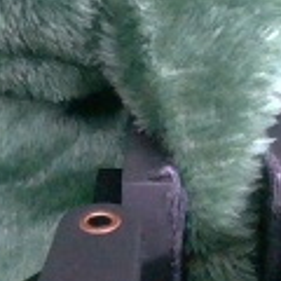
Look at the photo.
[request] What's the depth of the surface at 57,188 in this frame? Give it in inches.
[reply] about 4.4in
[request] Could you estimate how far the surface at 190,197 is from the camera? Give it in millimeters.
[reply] about 84mm
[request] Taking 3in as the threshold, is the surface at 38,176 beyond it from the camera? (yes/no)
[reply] yes
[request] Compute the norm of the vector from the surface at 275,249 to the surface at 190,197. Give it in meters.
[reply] about 0.016m
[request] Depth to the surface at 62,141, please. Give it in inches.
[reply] about 4.3in
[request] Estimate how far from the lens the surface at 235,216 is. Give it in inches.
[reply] about 3.3in
